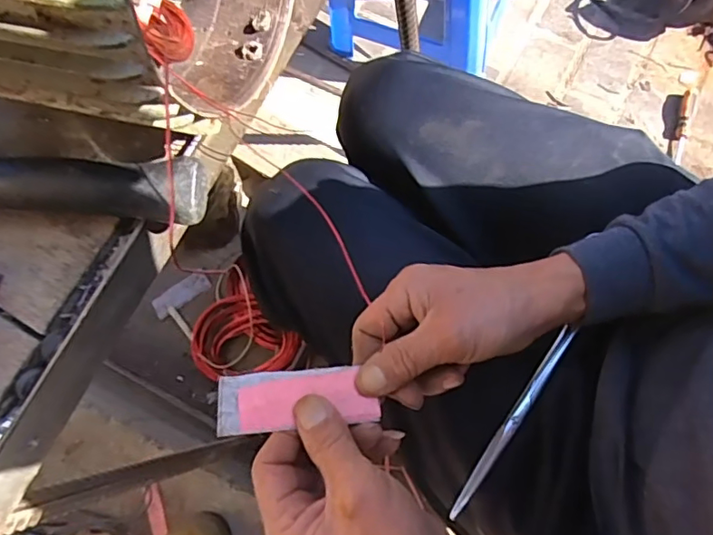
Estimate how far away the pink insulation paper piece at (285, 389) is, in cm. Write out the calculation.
Edges: (216, 415), (379, 401)
True size ~ 9.8 cm
Size in the image = sqrt((379 - 216)**2 + (415 - 401)**2) = 164 px
Focal length ~ 550 px
Depth = focal length * true size / size in the image = 550 * 9.8 / 164 = 32.9 cm
